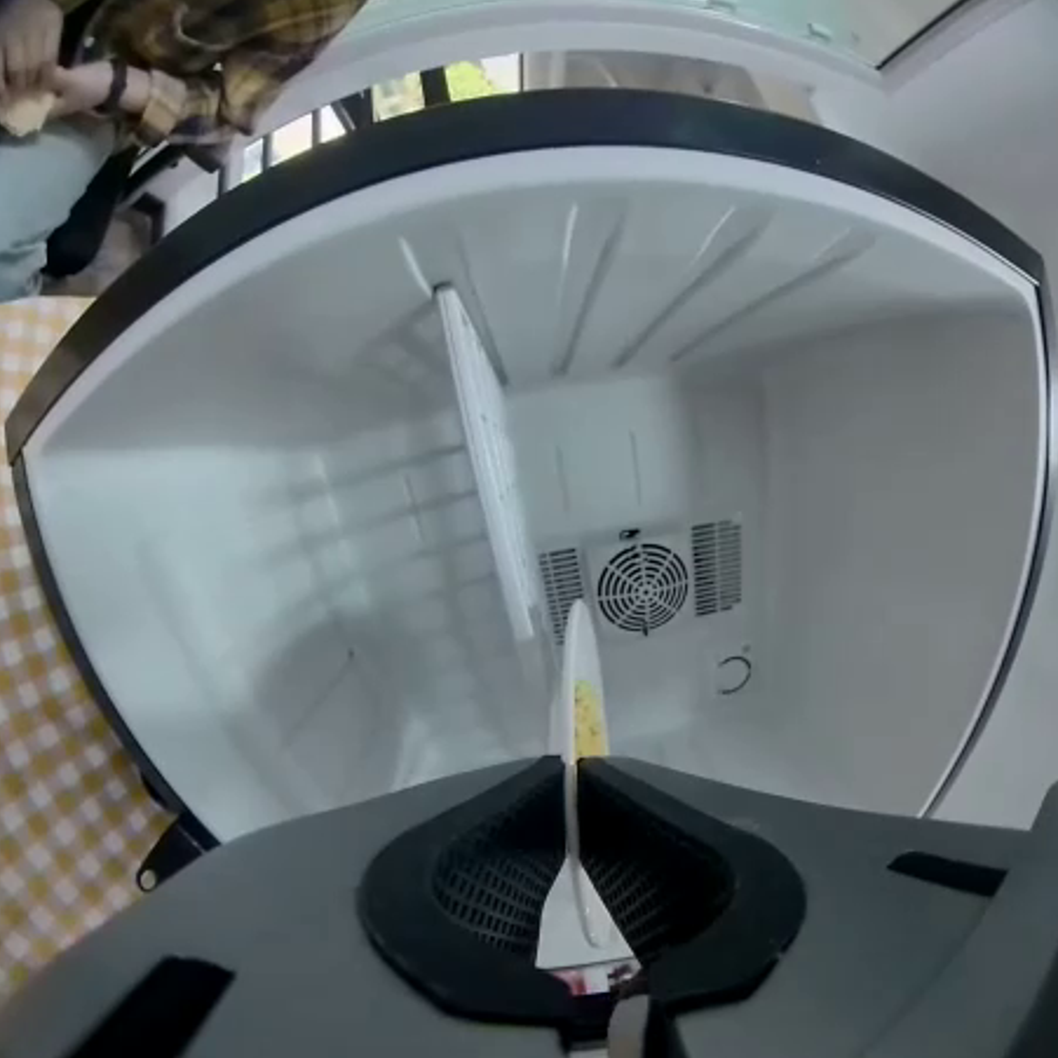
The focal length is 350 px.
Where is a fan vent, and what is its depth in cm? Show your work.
Pixel: (641, 582)
Edges: (609, 621), (675, 554)
Span in the image = sqrt((675 - 609)^2 + (621 - 554)^2) = 94 px
True span ≈ 8.2 cm
Depth = focal length * true span / span in the image = 350 * 8.2 / 94 = 30.5 cm
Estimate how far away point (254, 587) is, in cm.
17.8
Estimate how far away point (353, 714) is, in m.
0.255
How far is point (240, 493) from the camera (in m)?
0.170
